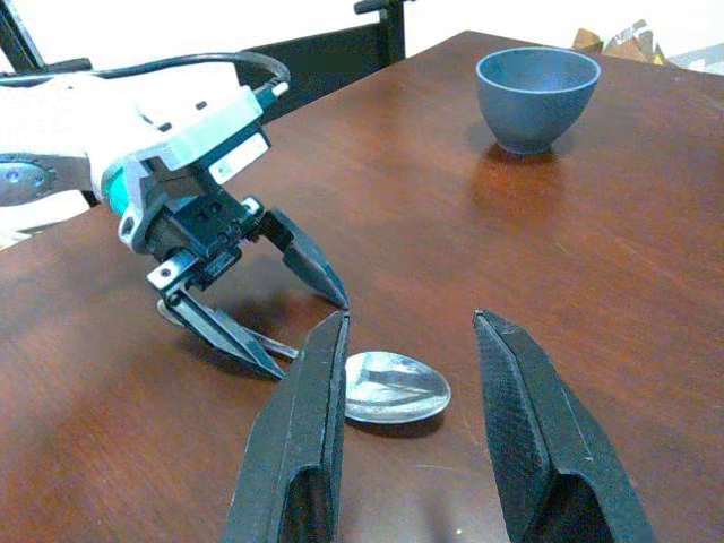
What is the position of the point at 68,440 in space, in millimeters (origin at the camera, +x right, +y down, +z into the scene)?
(-147, 87, 225)

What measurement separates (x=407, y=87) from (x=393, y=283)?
0.32 m

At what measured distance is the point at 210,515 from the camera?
19.1 cm

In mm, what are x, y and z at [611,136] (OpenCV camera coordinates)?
(211, -110, 386)

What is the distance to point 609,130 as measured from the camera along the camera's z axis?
1.287ft

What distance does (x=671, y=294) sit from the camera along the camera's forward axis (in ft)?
0.81

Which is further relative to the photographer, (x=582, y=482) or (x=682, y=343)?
(x=682, y=343)

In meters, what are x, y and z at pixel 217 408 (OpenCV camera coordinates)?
(-0.073, 0.072, 0.227)

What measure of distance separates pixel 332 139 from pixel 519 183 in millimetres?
182

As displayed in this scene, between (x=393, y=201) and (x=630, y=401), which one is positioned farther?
(x=393, y=201)

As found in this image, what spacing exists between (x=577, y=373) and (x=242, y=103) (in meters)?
0.20

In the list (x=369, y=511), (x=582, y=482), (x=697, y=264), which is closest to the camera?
(x=582, y=482)

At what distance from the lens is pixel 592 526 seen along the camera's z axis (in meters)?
0.06

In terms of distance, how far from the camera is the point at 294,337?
25.3cm

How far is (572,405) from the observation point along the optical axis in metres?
0.08

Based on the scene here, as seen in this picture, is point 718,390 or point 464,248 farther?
point 464,248

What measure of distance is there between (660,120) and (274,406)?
450mm

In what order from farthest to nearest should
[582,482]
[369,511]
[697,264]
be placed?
[697,264] → [369,511] → [582,482]

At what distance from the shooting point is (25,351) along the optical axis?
273 millimetres

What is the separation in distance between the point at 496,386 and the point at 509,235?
23.0 centimetres

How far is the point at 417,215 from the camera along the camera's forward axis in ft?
1.09

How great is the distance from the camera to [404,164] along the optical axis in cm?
38.8

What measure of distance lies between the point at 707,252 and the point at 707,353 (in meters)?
0.08
